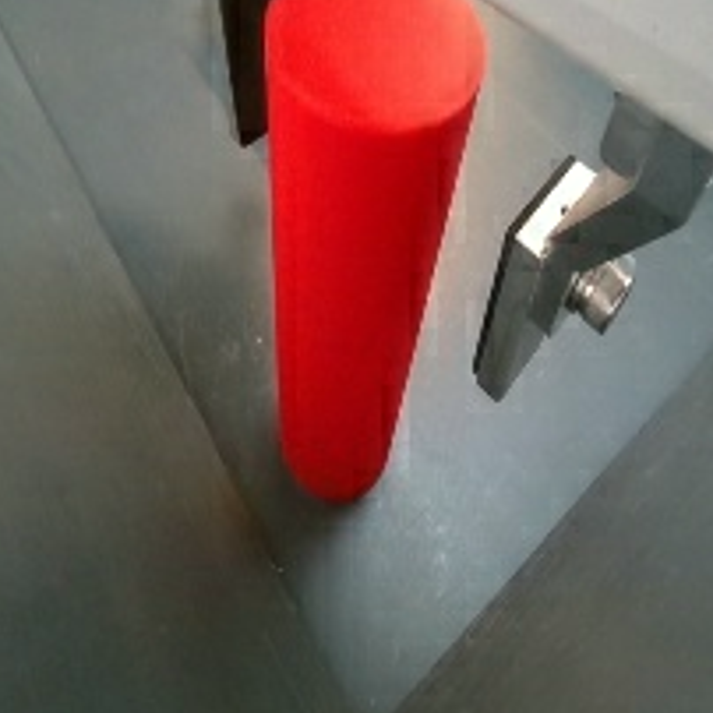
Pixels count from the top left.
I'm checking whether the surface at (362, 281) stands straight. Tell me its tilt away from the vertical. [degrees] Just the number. 1
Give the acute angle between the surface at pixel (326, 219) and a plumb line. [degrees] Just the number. 0
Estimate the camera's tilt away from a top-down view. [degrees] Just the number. 32
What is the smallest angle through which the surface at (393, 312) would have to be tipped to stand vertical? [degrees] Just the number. 1
